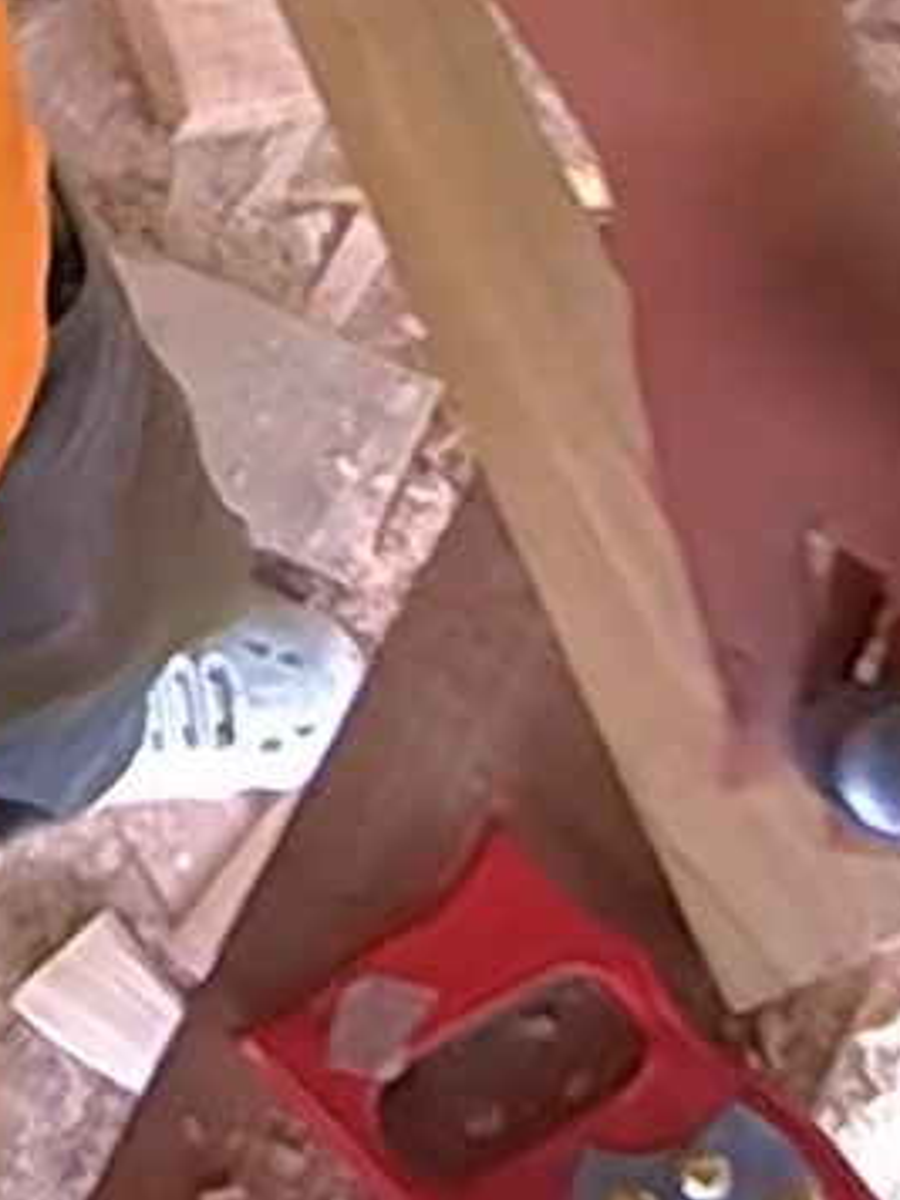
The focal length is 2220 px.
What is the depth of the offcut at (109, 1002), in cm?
121.4
